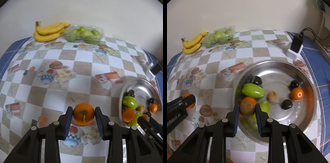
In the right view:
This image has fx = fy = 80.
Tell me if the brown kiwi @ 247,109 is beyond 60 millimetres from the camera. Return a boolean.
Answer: true
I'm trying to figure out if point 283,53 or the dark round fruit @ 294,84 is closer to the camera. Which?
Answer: dark round fruit @ 294,84
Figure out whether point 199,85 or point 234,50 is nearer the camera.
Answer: point 199,85
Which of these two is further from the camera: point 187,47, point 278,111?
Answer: point 187,47
